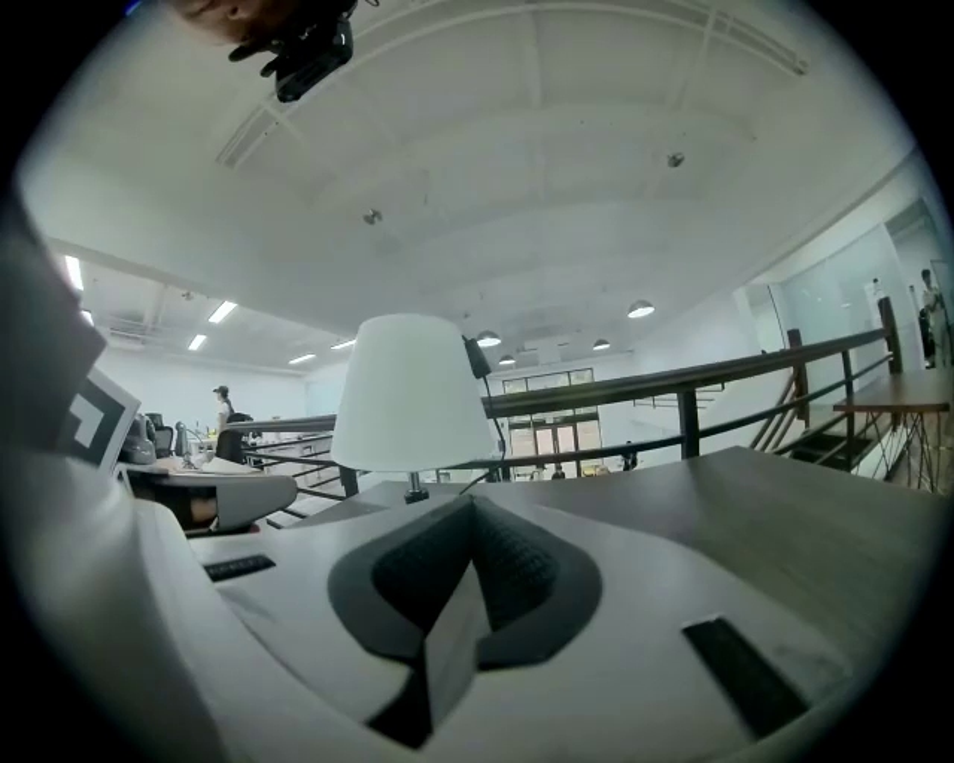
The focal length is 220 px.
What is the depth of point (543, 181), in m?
2.153
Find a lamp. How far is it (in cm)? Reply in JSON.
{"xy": [413, 391], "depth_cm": 21.9}
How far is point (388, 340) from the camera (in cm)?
23.3
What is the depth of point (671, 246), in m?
2.975
